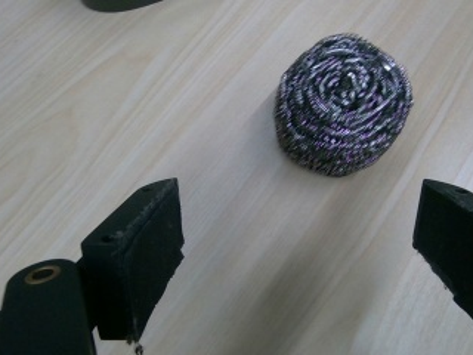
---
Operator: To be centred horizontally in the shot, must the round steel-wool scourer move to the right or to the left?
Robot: Left.
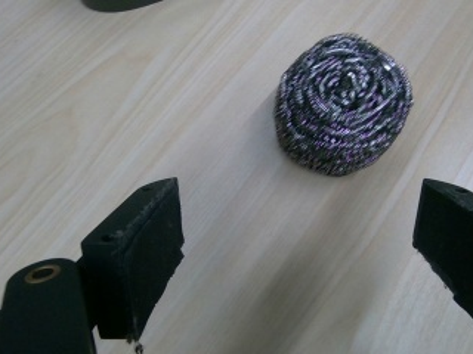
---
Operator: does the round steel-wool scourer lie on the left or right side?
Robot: Right.
